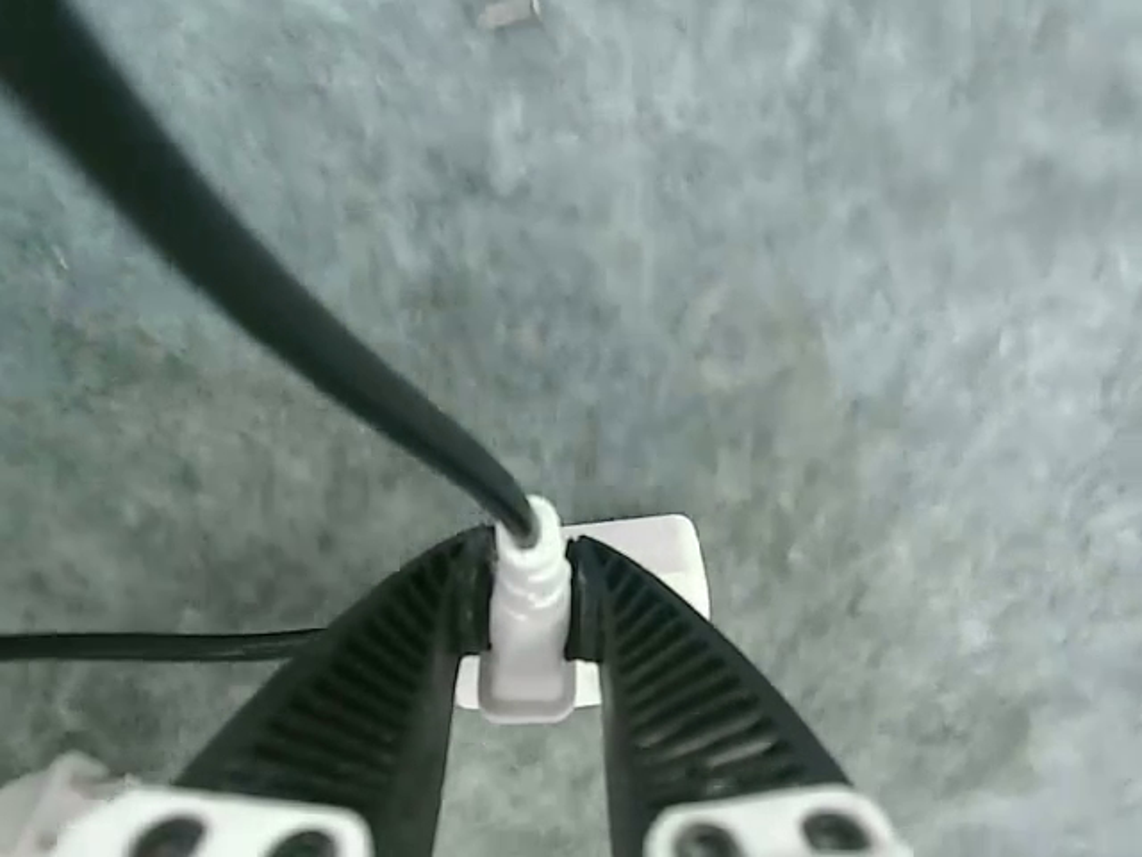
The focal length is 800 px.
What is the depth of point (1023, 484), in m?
0.156
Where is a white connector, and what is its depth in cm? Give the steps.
Location: (525, 673)
Opposite edges: (491, 609), (570, 609)
Apparent span = 570 - 491 = 79 px
True span ≈ 1.2 cm
Distance from the camera = focal length · true span / apparent span = 800 · 1.2 / 79 = 12.2 cm
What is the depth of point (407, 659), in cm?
9.9
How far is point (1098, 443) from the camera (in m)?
0.153
